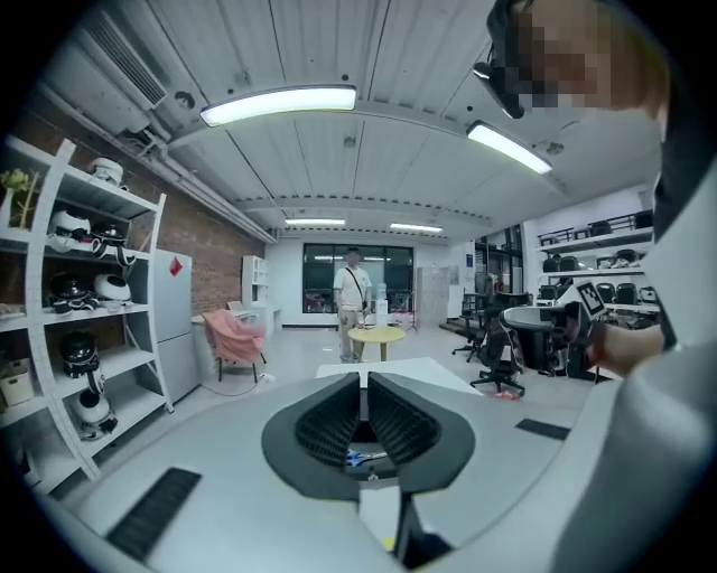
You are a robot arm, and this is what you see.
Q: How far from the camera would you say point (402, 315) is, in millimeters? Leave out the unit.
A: 4903
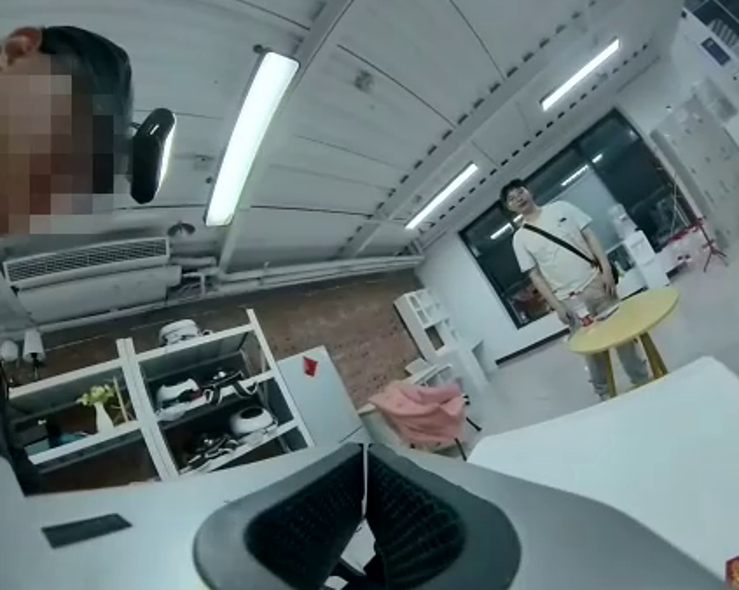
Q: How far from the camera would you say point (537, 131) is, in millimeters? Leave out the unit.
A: 3451
